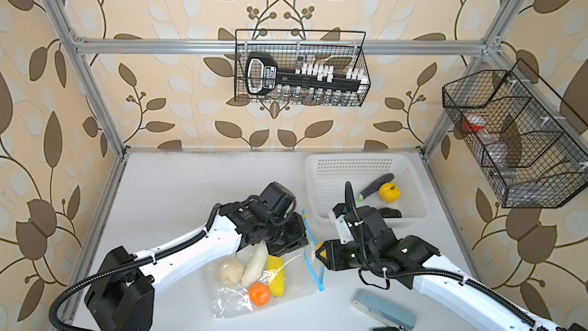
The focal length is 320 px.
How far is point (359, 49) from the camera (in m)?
0.919
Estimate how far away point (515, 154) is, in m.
0.807
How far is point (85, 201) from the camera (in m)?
1.039
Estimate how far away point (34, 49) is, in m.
0.804
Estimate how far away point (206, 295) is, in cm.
87.1
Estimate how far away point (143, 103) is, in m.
1.106
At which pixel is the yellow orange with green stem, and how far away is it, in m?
(389, 193), 1.028 m
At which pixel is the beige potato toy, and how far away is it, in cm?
(232, 273), 87.1 cm
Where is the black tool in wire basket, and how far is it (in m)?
(264, 75), 0.855 m
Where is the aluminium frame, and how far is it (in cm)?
(489, 48), 91.1 cm
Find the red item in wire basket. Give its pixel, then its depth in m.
(473, 123), 0.824 m
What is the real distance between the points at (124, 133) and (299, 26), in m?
0.734
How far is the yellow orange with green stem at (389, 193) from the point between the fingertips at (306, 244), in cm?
39.9
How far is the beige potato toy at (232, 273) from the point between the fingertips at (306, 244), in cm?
22.3
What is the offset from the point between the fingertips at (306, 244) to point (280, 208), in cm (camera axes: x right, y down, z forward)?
-7.8, -10.2, -15.4
